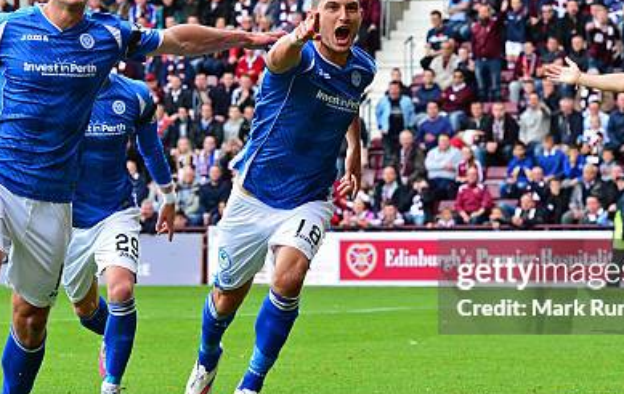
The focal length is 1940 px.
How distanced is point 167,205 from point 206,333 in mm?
1339

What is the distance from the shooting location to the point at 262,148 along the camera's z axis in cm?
1125

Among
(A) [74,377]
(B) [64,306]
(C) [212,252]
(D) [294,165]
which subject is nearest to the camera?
(D) [294,165]

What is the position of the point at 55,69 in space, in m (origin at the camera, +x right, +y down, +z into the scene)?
(-1.24, -0.61, 9.36)

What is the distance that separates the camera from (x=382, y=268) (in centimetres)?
2899

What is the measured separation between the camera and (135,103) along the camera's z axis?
12.4m

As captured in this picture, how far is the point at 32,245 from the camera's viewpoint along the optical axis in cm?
937

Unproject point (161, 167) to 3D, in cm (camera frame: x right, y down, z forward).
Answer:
(-98, -19, 1268)

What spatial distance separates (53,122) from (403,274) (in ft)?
64.5

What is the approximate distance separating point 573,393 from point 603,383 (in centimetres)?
77

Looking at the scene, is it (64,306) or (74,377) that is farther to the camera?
(64,306)

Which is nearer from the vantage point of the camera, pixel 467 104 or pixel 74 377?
pixel 74 377

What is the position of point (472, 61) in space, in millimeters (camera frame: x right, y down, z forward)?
(2624, -2217, 31659)

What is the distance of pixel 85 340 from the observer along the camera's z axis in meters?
18.8

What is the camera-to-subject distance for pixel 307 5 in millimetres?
34017

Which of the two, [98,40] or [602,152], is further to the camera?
[602,152]

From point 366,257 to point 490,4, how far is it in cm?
561

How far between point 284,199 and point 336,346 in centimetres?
686

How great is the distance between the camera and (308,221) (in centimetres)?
1106

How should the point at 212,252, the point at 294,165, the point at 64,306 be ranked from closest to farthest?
the point at 294,165, the point at 64,306, the point at 212,252

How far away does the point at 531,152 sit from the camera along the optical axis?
96.6 ft

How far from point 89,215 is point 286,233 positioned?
1.73 metres

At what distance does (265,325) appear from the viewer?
36.0 ft
